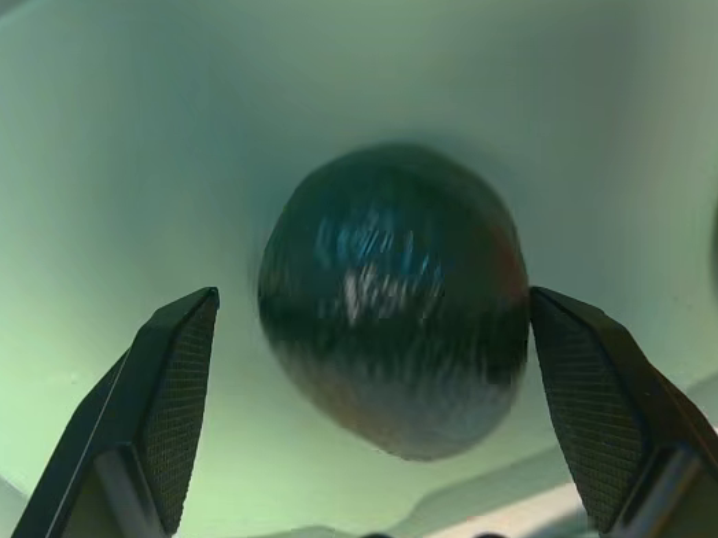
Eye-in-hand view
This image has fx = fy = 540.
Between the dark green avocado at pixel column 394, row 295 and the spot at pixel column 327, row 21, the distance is 5.7 cm.
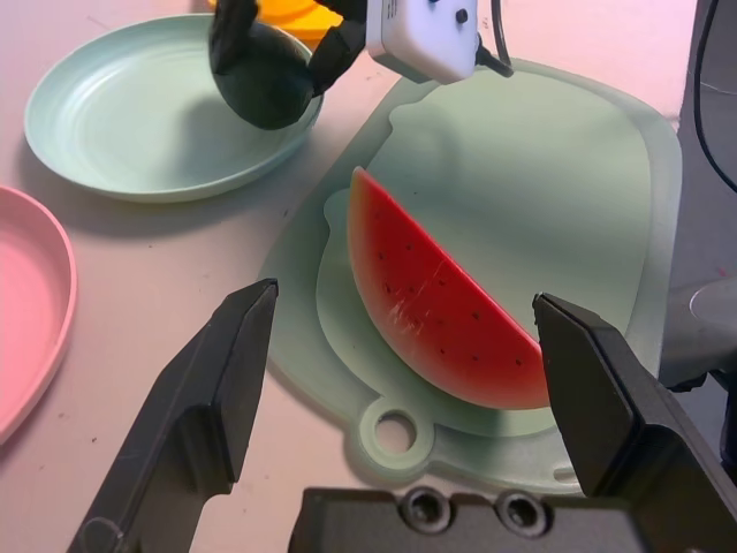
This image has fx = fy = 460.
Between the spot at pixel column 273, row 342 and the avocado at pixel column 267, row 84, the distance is 15.2 cm.
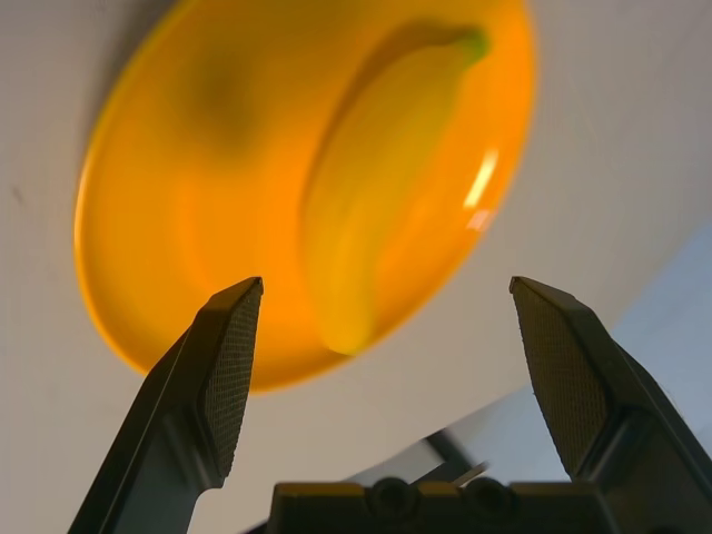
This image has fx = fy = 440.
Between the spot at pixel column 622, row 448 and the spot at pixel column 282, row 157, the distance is 13.7 cm.
